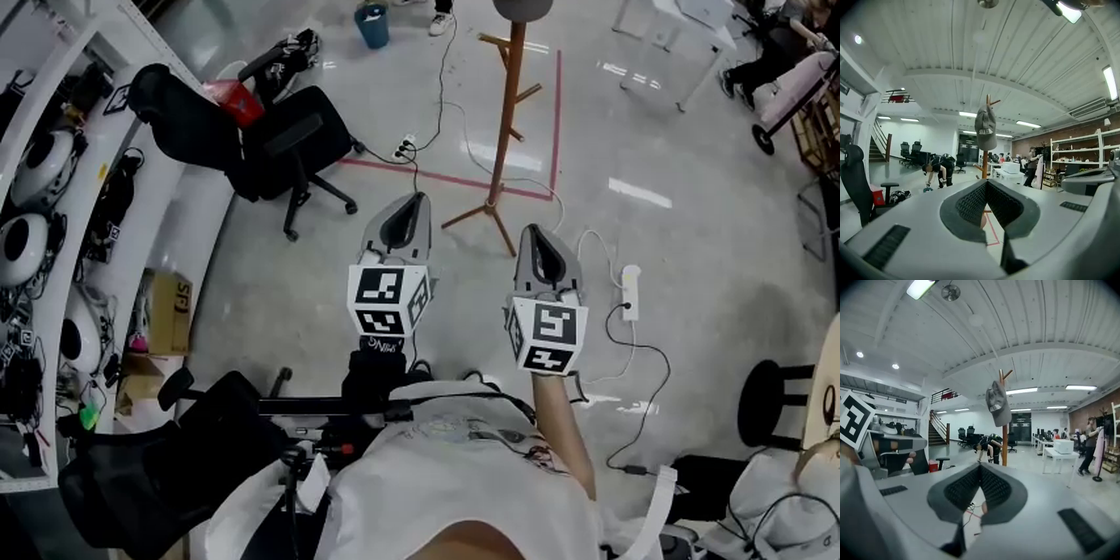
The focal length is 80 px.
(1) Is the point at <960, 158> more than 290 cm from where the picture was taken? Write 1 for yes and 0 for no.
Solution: 1
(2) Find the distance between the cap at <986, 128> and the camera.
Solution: 44 cm
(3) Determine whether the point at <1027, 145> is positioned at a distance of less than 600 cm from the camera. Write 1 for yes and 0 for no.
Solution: 1
